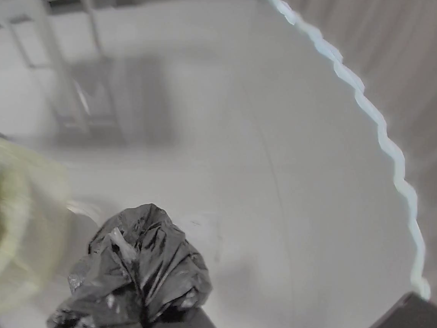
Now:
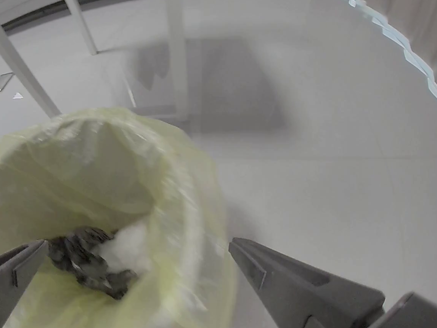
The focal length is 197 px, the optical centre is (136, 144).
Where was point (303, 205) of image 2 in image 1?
[174, 205]
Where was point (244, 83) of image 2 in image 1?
[145, 101]
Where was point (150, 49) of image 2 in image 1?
[76, 66]
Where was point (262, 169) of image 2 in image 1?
[142, 175]
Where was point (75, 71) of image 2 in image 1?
[11, 85]
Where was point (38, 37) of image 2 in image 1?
out of view
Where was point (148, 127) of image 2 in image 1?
[11, 154]
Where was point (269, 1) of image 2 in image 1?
[199, 17]
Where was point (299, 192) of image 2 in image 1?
[172, 194]
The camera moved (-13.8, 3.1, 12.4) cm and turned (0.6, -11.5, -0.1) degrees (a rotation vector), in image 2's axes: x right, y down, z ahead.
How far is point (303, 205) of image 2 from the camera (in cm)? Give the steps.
Same point in image 1: (174, 205)
Lens distortion: too large to triangulate
Estimated depth ~ 29.3 cm
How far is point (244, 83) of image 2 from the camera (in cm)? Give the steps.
Same point in image 1: (145, 101)
Lens distortion: too large to triangulate
Estimated depth ~ 47.9 cm
